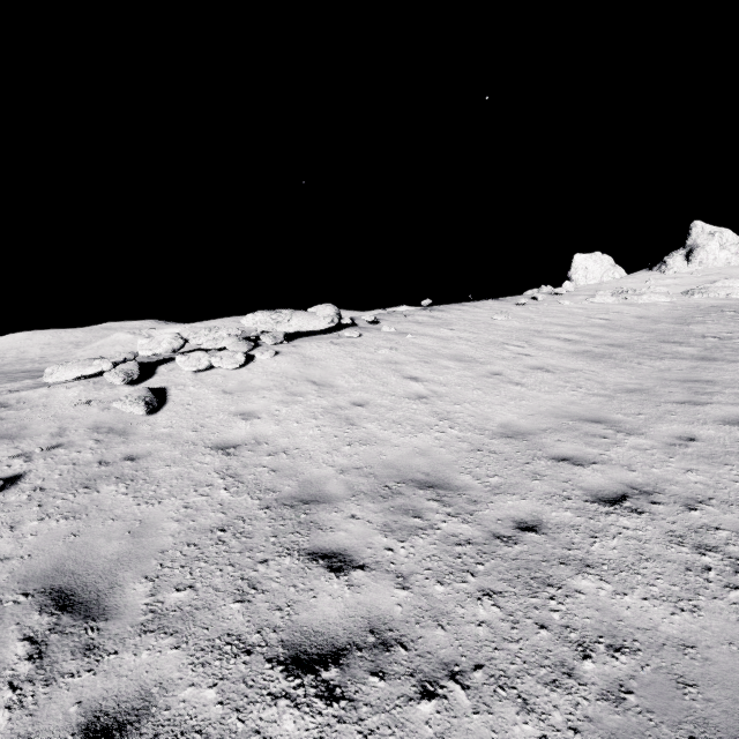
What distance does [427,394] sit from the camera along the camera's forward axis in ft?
27.9

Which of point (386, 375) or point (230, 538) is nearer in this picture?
point (230, 538)

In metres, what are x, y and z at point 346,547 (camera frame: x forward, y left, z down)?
(4.07, 0.25, 1.97)

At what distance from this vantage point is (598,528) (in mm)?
4312

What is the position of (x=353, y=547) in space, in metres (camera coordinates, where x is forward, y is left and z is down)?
(4.07, 0.17, 1.97)

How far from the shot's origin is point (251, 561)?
3.85 m

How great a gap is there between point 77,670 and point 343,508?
277 cm

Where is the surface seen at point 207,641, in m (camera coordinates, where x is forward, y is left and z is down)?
(3.00, 1.32, 2.20)

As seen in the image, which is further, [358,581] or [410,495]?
[410,495]

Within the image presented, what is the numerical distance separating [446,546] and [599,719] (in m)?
1.81

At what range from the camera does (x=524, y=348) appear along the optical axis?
1191cm

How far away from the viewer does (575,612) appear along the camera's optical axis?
3.28 m

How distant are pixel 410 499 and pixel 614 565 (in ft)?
7.59

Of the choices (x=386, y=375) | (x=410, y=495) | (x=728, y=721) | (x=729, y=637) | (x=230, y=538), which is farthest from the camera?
(x=386, y=375)

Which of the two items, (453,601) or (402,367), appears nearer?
(453,601)

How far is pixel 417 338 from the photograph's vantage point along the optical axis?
12.6m

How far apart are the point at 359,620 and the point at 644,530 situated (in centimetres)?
343

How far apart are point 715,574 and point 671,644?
3.87 ft

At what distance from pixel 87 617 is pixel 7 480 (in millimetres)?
3381

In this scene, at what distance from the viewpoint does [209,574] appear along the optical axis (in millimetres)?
3680

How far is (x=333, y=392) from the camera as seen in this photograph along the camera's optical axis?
8.38 meters

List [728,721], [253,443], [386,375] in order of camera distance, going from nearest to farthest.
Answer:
[728,721] < [253,443] < [386,375]

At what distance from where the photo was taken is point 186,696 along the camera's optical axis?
2.60 m
